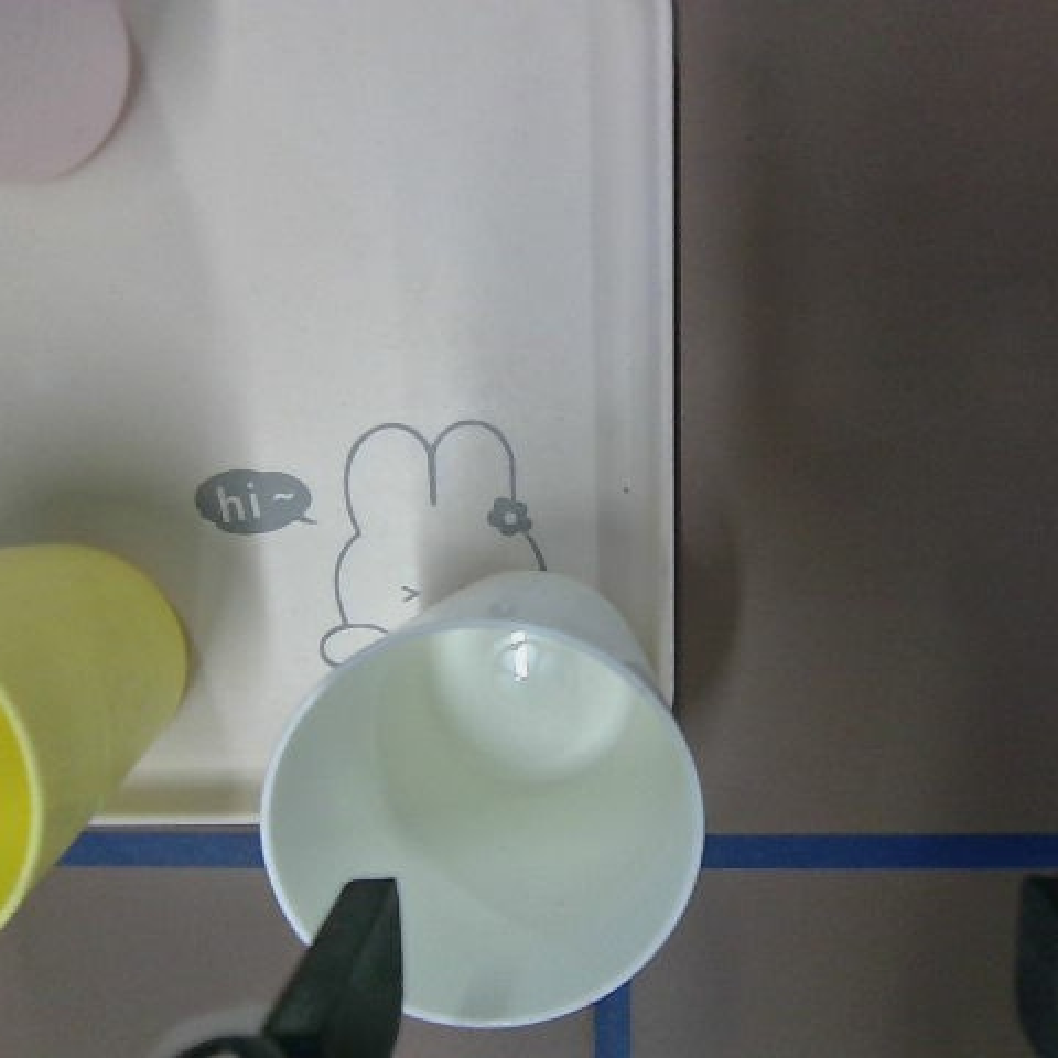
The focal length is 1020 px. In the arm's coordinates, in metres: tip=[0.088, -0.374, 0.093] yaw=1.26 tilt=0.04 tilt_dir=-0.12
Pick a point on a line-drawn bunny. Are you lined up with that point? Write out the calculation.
Line-drawn bunny: at (437, 512)
Going straight down, the gripper lands at: (711, 846)
Gap right in the picture ≈ -0.062 m
Gap up in the picture ≈ 0.049 m
Picture right, in the arm's axes = (cos(yaw), sin(yaw)) = (cos(1.26), sin(1.26)) = (0.306, 0.952)
Picture up, in the arm's axes = (-sin(yaw), cos(yaw)) = (-0.952, 0.306)
Move = gap right × picture right + gap up × picture up = -0.062 × (0.306, 0.952) + 0.049 × (-0.952, 0.306) = (-0.066, -0.044) m
New position = tip + move = (0.088, -0.374) + (-0.066, -0.044) = (0.022, -0.418) m
Distance to move = √((-0.066)² + (-0.044)²) = 0.079 m
Lined up (within 0.02 m)? 0.079 ≥ 0.02, so no
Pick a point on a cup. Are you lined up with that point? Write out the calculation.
Cup: at (494, 761)
Going straight down, the gripper lands at: (711, 846)
Gap right in the picture ≈ -0.051 m
Gap up in the picture ≈ -0.017 m (as if seen from straight overhead; perspective puts the point's pixel above the landing spot)
Picture right, in the arm's axes = (cos(yaw), sin(yaw)) = (cos(1.26), sin(1.26)) = (0.306, 0.952)
Picture up, in the arm's axes = (-sin(yaw), cos(yaw)) = (-0.952, 0.306)
Move = gap right × picture right + gap up × picture up = -0.051 × (0.306, 0.952) + (-0.017) × (-0.952, 0.306) = (0.001, -0.054) m
New position = tip + move = (0.088, -0.374) + (0.001, -0.054) = (0.089, -0.428) m
Distance to move = √(0.001² + (-0.054)²) = 0.054 m
Lined up (within 0.02 m)? 0.054 ≥ 0.02, so no
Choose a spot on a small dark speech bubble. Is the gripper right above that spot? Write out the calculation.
Small dark speech bubble: at (245, 501)
Going straight down, the gripper lands at: (711, 846)
Gap right in the picture ≈ -0.109 m
Gap up in the picture ≈ 0.053 m
Picture right, in the arm's axes = (cos(yaw), sin(yaw)) = (cos(1.26), sin(1.26)) = (0.306, 0.952)
Picture up, in the arm's axes = (-sin(yaw), cos(yaw)) = (-0.952, 0.306)
Move = gap right × picture right + gap up × picture up = -0.109 × (0.306, 0.952) + 0.053 × (-0.952, 0.306) = (-0.084, -0.088) m
New position = tip + move = (0.088, -0.374) + (-0.084, -0.088) = (0.004, -0.462) m
Distance to move = √((-0.084)² + (-0.088)²) = 0.122 m
Lined up (within 0.02 m)? 0.122 ≥ 0.02, so no
